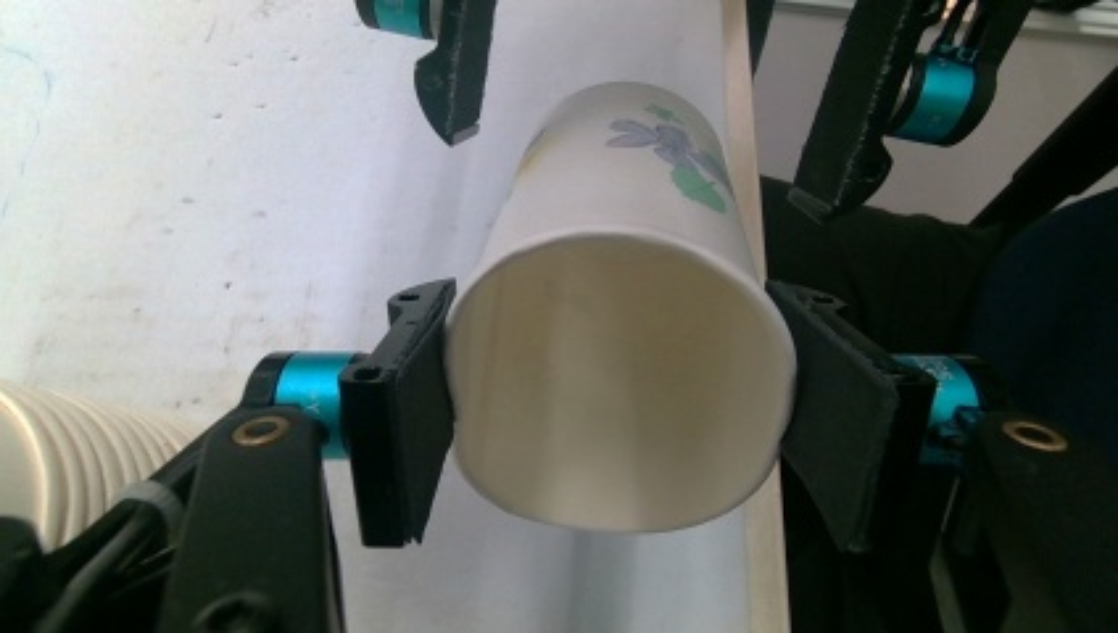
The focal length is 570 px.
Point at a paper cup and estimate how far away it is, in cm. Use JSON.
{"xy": [623, 360], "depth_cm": 7.9}
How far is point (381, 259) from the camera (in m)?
0.227
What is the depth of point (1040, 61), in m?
0.929
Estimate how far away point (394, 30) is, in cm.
11.1
